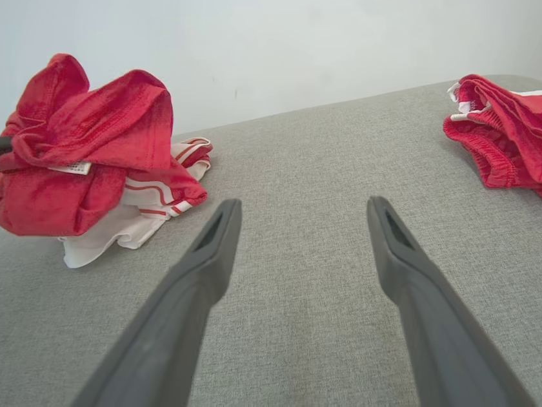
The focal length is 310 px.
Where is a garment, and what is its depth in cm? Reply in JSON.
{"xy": [89, 136], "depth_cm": 22.6}
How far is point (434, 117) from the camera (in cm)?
35.9
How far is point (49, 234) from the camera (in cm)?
21.8
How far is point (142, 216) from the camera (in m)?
0.276
